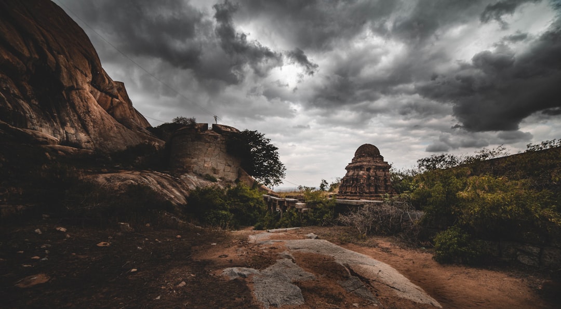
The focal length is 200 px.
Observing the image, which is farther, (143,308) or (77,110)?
(77,110)

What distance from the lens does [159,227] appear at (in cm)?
637

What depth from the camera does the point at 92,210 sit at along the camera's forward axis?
17.5 ft

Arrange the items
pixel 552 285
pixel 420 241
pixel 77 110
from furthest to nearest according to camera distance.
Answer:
pixel 77 110
pixel 420 241
pixel 552 285

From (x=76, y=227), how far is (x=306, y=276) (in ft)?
18.3

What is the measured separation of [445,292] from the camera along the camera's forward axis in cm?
343

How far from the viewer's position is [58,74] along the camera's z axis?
9.42 metres

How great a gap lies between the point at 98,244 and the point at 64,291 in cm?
207

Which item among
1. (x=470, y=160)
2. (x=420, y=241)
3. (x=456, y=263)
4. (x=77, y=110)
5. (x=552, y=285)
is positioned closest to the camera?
(x=552, y=285)

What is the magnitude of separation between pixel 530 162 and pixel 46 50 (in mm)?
18704

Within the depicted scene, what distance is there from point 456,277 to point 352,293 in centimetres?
266

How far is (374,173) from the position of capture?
1286 cm

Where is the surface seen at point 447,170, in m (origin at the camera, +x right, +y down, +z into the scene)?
(5.55, 0.54, 6.51)

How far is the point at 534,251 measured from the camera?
4.05 metres

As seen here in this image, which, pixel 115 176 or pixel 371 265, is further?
pixel 115 176

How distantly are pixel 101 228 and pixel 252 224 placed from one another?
7.33m

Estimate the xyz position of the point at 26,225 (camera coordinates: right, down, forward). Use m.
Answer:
(-5.57, 1.56, 4.29)

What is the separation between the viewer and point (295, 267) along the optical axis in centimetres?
400

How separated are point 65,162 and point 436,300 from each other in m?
11.9

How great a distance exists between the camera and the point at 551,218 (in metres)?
3.61

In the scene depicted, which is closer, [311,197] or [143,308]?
[143,308]

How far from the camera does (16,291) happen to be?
95.0 inches

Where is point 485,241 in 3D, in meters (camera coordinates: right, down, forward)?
(4.88, 2.06, 4.64)
